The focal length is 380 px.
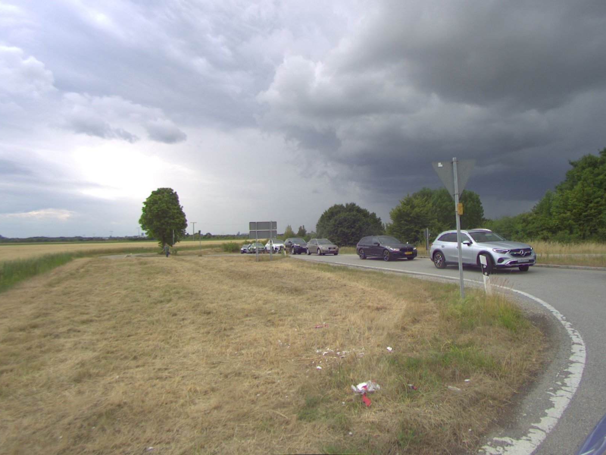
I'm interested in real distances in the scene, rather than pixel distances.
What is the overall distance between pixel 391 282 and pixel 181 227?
42.4m

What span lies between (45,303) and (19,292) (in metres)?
3.60

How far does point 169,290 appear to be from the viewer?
40.5 feet

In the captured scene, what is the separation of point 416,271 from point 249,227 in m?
15.9

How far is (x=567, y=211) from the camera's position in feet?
120

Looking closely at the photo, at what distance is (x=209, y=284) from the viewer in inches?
552

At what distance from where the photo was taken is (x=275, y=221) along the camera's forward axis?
28993mm

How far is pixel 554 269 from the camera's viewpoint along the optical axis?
519 inches

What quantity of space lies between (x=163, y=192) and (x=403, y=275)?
41522 mm

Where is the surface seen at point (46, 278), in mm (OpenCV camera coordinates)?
(-11489, 2204, 17351)

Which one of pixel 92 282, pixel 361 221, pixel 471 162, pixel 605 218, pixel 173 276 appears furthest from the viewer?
pixel 361 221

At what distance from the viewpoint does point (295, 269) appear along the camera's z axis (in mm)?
18735

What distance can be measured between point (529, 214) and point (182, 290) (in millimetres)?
38601

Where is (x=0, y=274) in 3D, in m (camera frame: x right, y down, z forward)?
(-12.86, 1.91, 16.58)

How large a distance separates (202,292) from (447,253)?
33.0 feet

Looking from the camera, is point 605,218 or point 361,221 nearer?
point 605,218

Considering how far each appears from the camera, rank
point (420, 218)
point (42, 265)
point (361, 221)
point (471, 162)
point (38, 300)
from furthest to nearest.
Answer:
point (361, 221) → point (420, 218) → point (42, 265) → point (38, 300) → point (471, 162)

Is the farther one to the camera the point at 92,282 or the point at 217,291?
the point at 92,282

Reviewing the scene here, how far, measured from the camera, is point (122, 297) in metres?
10.8

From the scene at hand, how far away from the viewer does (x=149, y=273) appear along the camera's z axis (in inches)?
727

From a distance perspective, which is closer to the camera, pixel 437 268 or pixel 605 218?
pixel 437 268

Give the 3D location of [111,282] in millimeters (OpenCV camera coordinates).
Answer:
(-7133, 1984, 14400)

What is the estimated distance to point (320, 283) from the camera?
12.2 meters
